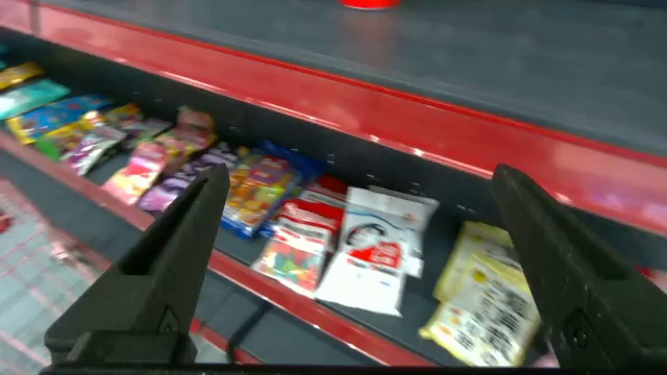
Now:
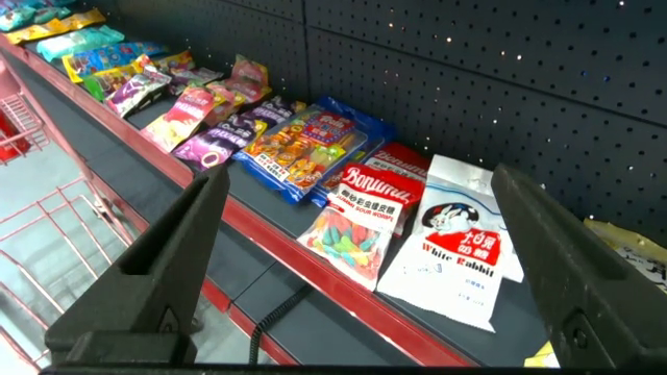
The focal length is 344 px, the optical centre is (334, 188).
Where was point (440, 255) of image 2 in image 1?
[359, 266]
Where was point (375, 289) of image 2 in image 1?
[315, 297]
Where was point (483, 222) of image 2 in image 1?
[388, 236]
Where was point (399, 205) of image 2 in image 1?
[327, 230]
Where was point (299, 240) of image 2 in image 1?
[252, 266]
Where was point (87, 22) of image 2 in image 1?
[25, 76]
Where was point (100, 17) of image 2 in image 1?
[38, 69]
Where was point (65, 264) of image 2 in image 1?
[31, 314]
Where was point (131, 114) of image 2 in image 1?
[90, 171]
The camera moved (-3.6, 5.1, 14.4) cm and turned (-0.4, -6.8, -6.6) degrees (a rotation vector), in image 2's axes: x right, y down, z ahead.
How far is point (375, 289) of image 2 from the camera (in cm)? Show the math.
Same point in image 1: (315, 297)
Lens distortion: small
Corrected for the turn = (315, 297) rotated by (0.4, 6.8, 6.6) degrees = (344, 294)
Parallax in x = 344 - 375 = -31 px
Pixels from centre = 344 - 334 = 10 px
Depth = (focal length * move right - pixels from centre * move ahead) / parallax = (344 * (-3.6) - 10 * 14.4) / (-31) = (-1238.4 - 144) / (-31) = -1382.4 / (-31) = 44.6 cm
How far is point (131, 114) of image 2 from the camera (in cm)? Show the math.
Same point in image 1: (90, 171)
Lens distortion: small
Corrected for the turn = (90, 171) rotated by (0.4, 6.8, 6.6) degrees = (150, 146)
Parallax in y = 146 - 114 = 32 px
Pixels from centre = 146 - 188 = -42 px
Depth = (focal length * move down - pixels from centre * move ahead) / parallax = (344 * 5.1 - (-42) * 14.4) / 32 = (1754.4 - (-604.8)) / 32 = 2359.2 / 32 = 73.7 cm
